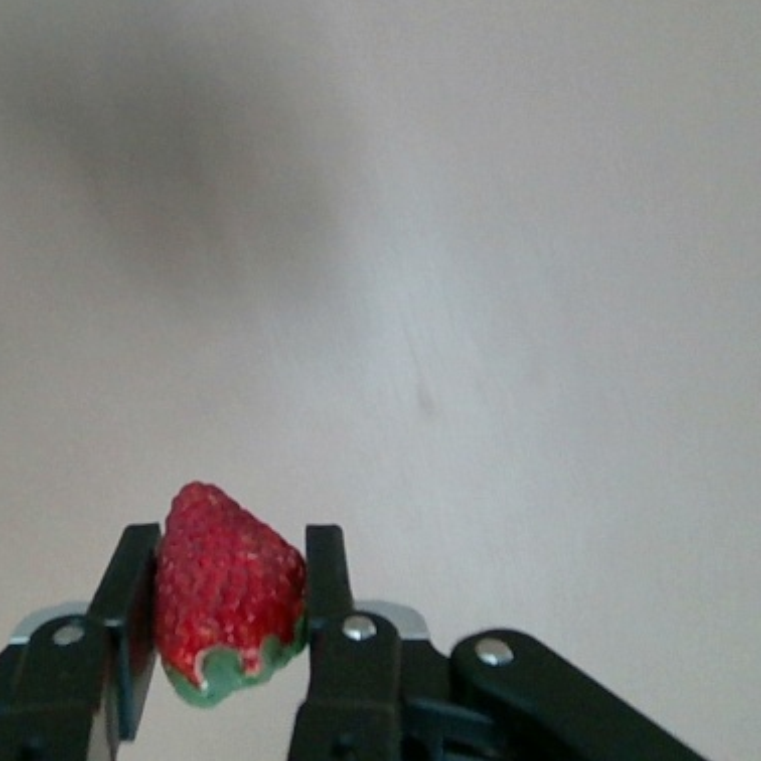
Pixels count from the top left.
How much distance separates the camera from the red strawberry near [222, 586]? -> Around 13.1 cm.
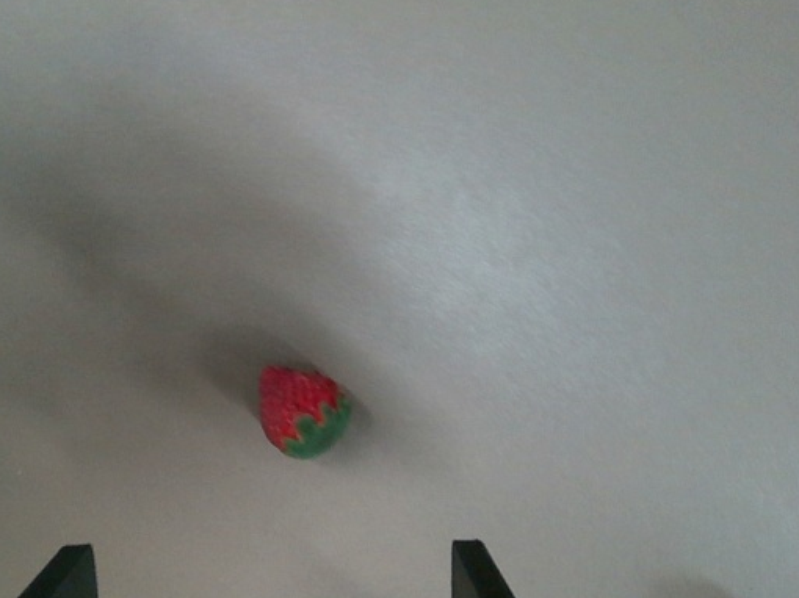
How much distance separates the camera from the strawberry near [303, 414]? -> Around 21.1 cm.
